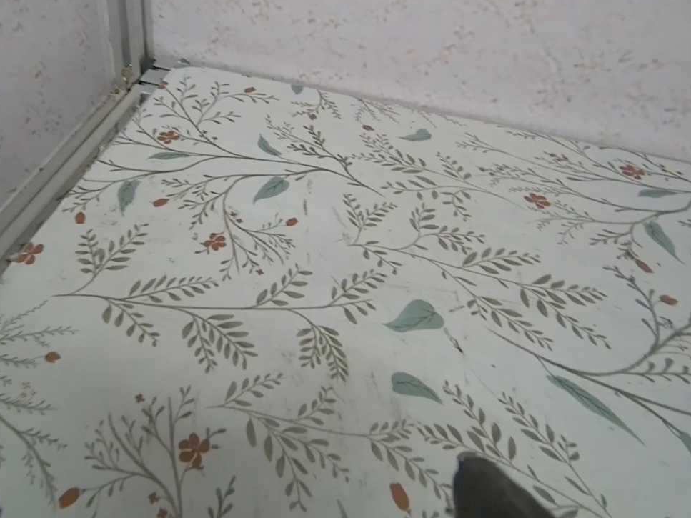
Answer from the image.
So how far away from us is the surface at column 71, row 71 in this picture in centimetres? 35.7 centimeters.
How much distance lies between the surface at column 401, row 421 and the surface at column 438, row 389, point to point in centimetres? 2.6 centimeters.
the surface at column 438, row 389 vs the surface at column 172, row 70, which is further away The surface at column 172, row 70.
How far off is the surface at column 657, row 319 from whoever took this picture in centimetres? 31.3 centimeters.
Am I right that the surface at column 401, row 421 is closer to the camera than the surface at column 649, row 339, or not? Yes.
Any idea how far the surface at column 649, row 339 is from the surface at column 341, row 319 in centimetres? 16.1 centimeters.
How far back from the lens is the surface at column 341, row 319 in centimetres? 26.3 centimeters.
